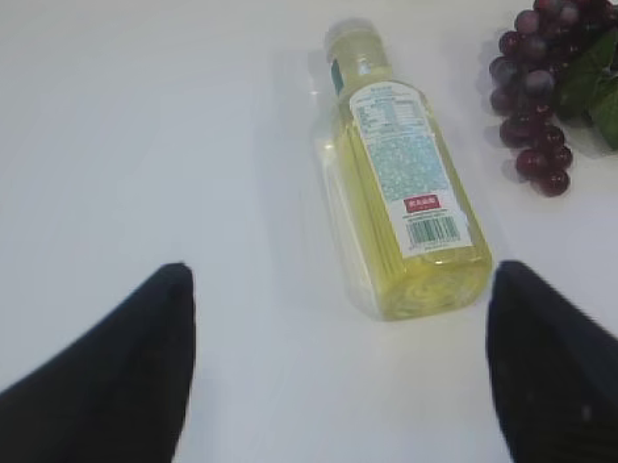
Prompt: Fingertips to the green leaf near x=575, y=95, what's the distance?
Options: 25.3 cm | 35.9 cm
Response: 35.9 cm

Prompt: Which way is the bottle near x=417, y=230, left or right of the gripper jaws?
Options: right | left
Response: right

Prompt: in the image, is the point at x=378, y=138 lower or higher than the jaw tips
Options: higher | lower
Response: higher

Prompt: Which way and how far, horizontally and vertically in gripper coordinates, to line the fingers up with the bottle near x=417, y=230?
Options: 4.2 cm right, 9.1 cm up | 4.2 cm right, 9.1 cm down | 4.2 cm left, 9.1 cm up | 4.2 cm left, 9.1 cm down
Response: 4.2 cm right, 9.1 cm down

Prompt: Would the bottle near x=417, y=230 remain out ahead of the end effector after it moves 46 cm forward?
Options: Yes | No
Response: No

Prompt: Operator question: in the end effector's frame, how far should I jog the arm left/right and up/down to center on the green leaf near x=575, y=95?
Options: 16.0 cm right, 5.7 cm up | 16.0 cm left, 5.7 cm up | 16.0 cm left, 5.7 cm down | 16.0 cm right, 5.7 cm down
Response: 16.0 cm right, 5.7 cm down

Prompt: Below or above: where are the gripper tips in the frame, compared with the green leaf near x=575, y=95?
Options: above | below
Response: below

